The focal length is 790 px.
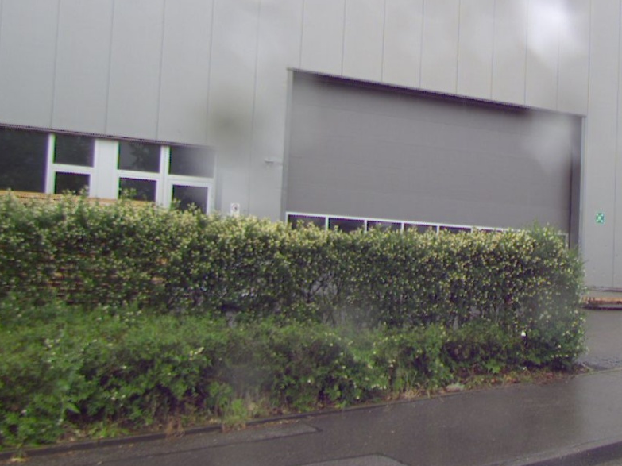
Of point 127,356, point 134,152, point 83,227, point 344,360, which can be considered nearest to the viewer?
point 127,356

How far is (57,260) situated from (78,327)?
1097 millimetres

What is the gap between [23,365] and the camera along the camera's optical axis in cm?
598

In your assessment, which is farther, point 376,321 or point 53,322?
point 376,321

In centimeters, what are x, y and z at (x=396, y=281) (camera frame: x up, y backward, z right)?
(-49, -820, 90)

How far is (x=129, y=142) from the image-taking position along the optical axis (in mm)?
16998

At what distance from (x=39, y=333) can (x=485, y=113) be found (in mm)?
15396

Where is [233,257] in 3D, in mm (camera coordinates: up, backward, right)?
(-227, -7790, -723)

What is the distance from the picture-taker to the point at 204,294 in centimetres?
797

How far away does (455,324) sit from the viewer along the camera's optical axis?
27.1 ft

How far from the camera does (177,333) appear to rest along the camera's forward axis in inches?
270

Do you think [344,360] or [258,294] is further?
[258,294]

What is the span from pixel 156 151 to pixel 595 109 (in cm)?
1138

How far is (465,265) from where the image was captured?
27.2 ft

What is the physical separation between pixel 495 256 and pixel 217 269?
2.99 m

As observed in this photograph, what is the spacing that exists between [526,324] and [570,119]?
532 inches

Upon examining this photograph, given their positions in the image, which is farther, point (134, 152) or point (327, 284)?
point (134, 152)

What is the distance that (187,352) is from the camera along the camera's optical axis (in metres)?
6.30

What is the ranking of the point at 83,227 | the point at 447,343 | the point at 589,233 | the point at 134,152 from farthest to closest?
1. the point at 589,233
2. the point at 134,152
3. the point at 447,343
4. the point at 83,227

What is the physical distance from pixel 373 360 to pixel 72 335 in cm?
256

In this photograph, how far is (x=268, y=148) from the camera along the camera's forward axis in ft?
58.2

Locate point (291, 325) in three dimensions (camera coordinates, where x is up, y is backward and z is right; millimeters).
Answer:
(-880, -7828, -169)

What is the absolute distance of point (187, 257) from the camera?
770 cm
